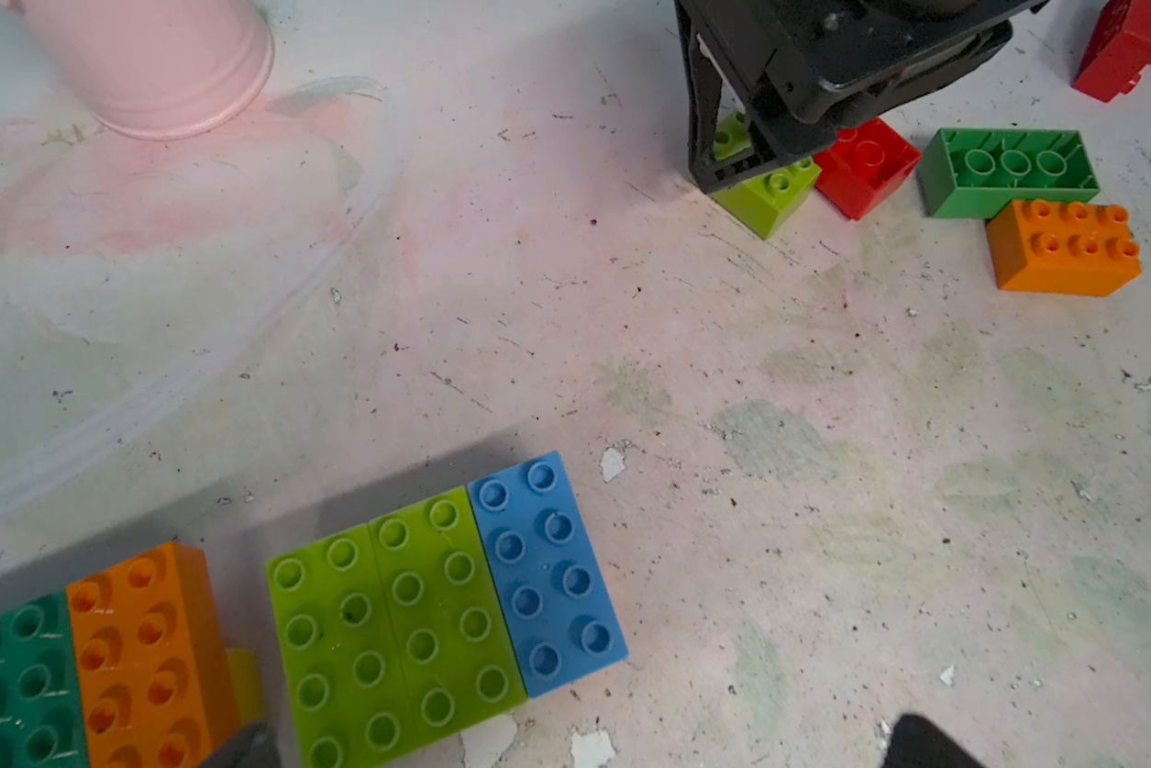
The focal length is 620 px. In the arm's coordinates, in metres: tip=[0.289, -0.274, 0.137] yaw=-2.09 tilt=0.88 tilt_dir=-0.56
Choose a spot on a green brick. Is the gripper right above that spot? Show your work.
Green brick: pixel (1008, 169)
Where the gripper would land: (565, 691)
Offset right in the image ≈ 0.190 m
Offset up in the image ≈ 0.192 m
Image right, in the arm's axes = (cos(yaw), sin(yaw)) = (cos(-2.09), sin(-2.09)) = (-0.496, -0.868)
Image up, in the arm's axes = (-sin(yaw), cos(yaw)) = (0.868, -0.496)
Move = offset right × image right + offset up × image up = 0.190 × (-0.496, -0.868) + 0.192 × (0.868, -0.496) = (0.072, -0.260) m
New position = tip + move = (0.289, -0.274) + (0.072, -0.260) = (0.361, -0.534) m
Distance to move = √(0.072² + (-0.260)²) = 0.270 m
Lined up (within 0.02 m)? 0.270 ≥ 0.02, so no
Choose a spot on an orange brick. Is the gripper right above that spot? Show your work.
Orange brick: pixel (1066, 244)
Where the gripper would land: (565, 691)
Offset right in the image ≈ 0.208 m
Offset up in the image ≈ 0.158 m
Image right, in the arm's axes = (cos(yaw), sin(yaw)) = (cos(-2.09), sin(-2.09)) = (-0.496, -0.868)
Image up, in the arm's axes = (-sin(yaw), cos(yaw)) = (0.868, -0.496)
Move = offset right × image right + offset up × image up = 0.208 × (-0.496, -0.868) + 0.158 × (0.868, -0.496) = (0.034, -0.259) m
New position = tip + move = (0.289, -0.274) + (0.034, -0.259) = (0.323, -0.533) m
Distance to move = √(0.034² + (-0.259)²) = 0.261 m
Lined up (within 0.02 m)? 0.261 ≥ 0.02, so no
